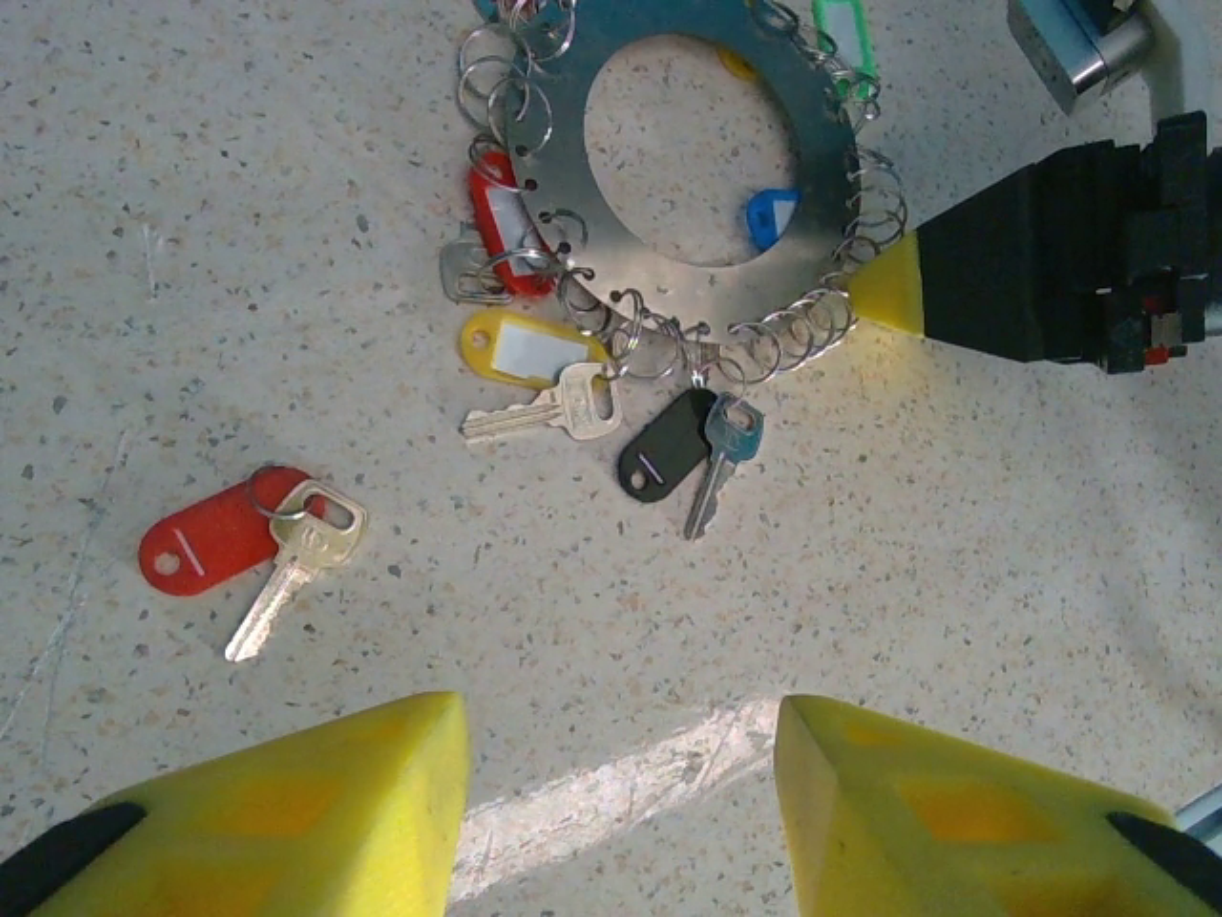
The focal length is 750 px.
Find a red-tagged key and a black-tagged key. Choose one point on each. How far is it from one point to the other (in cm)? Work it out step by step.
Red-tagged key: pixel (214, 539), depth ≈ 20.0 cm
Black-tagged key: pixel (669, 449), depth ≈ 25.2 cm
Offset in the image plane ≈ 12.9 cm
Depth offset = 25.2 - 20.0 = 5.2 cm
Distance = sqrt(offset in the image plane^2 + depth offset^2) = sqrt(12.9^2 + 5.2^2) = 13.9 cm
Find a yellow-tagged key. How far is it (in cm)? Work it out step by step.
Pixel: (510, 348)
Edges: (524, 387), (541, 319)
Span in the image = sqrt((541 - 524)^2 + (387 - 319)^2) = 70 px
Real span ≈ 2.3 cm
Distance = focal length * real span / span in the image = 750 * 2.3 / 70 = 24.6 cm
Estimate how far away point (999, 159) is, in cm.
33.1
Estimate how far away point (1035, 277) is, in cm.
22.8
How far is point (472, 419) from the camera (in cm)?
23.1
